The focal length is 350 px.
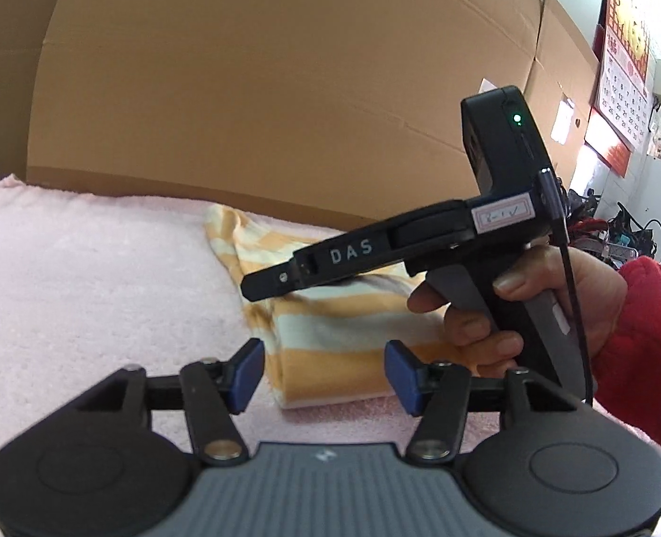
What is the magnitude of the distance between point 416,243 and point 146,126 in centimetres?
32.2

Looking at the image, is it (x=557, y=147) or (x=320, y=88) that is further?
(x=557, y=147)

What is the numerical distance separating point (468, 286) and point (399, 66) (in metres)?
0.339

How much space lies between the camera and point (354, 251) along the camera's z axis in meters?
0.153

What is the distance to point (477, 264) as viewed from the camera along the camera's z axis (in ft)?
0.525

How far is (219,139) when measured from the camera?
358 millimetres

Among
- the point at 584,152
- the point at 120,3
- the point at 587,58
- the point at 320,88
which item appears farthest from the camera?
the point at 584,152

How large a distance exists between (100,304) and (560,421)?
0.786 feet

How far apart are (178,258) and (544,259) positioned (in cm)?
26.4

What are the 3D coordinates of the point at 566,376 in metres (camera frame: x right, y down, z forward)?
(0.123, 0.057, 0.147)

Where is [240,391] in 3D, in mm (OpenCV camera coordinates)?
(-26, 36, 97)

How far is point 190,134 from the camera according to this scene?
0.342 meters

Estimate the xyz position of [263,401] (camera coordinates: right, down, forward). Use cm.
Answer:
(-3.5, 7.0, 17.3)

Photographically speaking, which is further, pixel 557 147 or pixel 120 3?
pixel 557 147

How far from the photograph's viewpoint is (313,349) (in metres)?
0.165

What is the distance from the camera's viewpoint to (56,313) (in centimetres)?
16.8

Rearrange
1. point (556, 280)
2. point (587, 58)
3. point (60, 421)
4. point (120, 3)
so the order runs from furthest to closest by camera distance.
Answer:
1. point (587, 58)
2. point (120, 3)
3. point (556, 280)
4. point (60, 421)

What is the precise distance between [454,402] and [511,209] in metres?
0.100

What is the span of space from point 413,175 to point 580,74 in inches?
19.84

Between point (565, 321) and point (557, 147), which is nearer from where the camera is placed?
point (565, 321)

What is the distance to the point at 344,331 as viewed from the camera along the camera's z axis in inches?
7.01

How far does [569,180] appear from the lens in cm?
65.8

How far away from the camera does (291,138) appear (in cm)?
38.8
